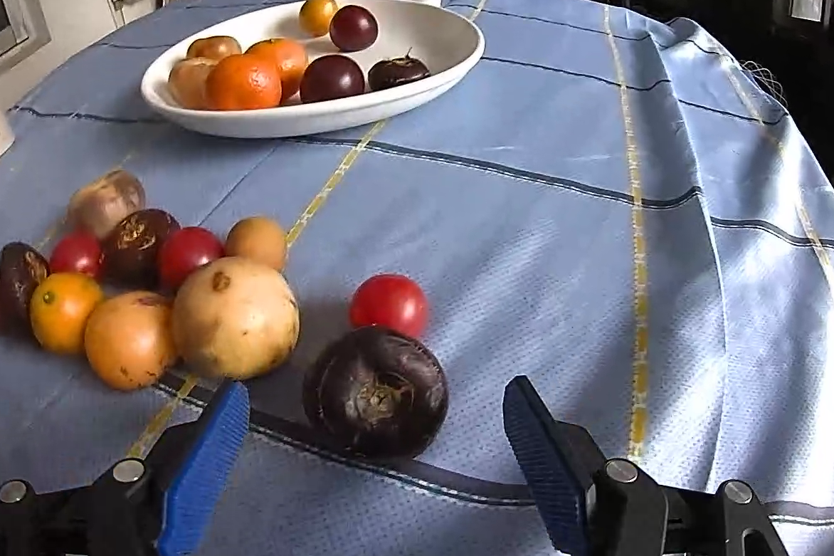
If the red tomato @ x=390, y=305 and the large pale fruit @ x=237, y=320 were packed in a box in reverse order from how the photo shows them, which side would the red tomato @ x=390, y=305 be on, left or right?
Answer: left
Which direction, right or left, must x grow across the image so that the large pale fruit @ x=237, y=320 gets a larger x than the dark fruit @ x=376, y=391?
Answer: left
